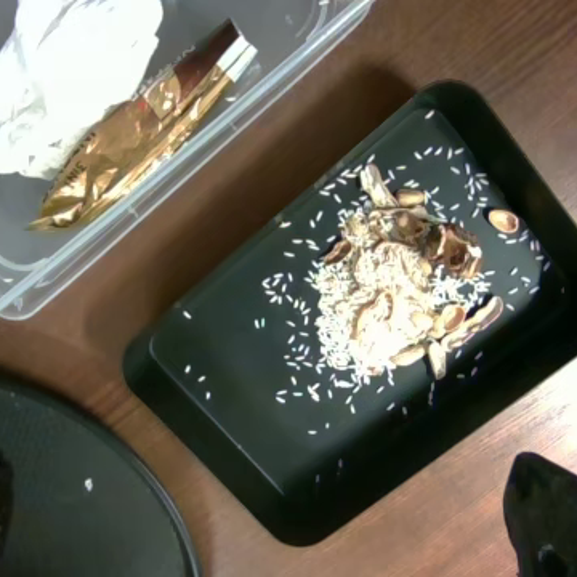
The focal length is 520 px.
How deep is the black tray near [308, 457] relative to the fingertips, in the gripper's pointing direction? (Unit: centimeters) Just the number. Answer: 22.4
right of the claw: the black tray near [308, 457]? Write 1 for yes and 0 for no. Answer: 1
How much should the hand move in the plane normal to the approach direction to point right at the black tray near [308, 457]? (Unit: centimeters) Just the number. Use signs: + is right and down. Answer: 3.8, 20.2
